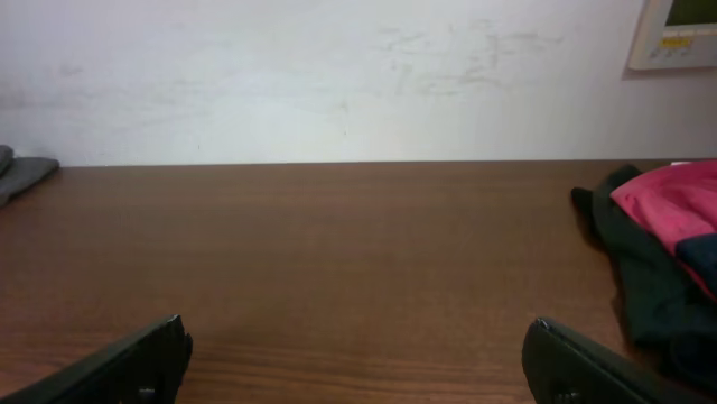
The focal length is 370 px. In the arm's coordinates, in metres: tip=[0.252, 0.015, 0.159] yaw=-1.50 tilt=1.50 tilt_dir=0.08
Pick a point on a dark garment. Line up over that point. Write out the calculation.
Dark garment: pixel (668, 310)
Spot straight below the gripper: below the image
Gap right in the image ≈ 0.249 m
Gap up in the image ≈ 0.154 m
Image right, in the arm's axes = (cos(yaw), sin(yaw)) = (cos(-1.50), sin(-1.50)) = (0.071, -0.997)
Image up, in the arm's axes = (-sin(yaw), cos(yaw)) = (0.997, 0.071)
Move = gap right × image right + gap up × image up = 0.249 × (0.071, -0.997) + 0.154 × (0.997, 0.071) = (0.171, -0.237) m
Target = tip + move = (0.252, 0.015) + (0.171, -0.237) = (0.423, -0.222) m
Distance to move = √(0.171² + (-0.237)²) = 0.292 m
Lined up before the move (within 0.02 m)? 0.292 ≥ 0.02, so no
